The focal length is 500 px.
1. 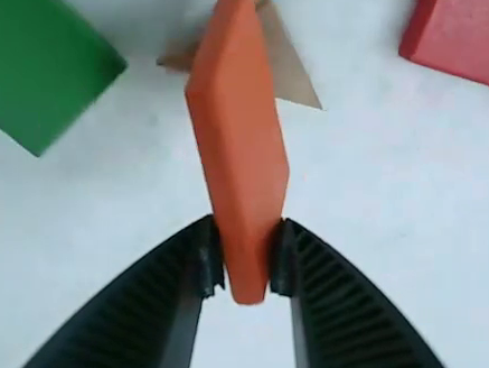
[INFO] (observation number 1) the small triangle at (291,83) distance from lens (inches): 6.3
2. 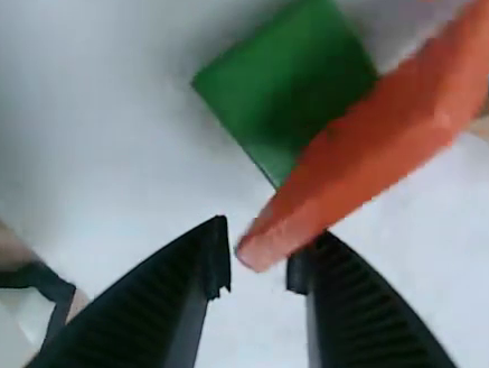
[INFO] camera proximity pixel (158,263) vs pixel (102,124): pixel (158,263)
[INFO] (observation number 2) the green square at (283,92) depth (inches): 4.8
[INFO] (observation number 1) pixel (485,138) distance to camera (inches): 7.1
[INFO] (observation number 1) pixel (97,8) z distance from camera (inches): 5.8
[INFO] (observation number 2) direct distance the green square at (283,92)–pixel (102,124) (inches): 2.0
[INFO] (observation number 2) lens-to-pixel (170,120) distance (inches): 5.3
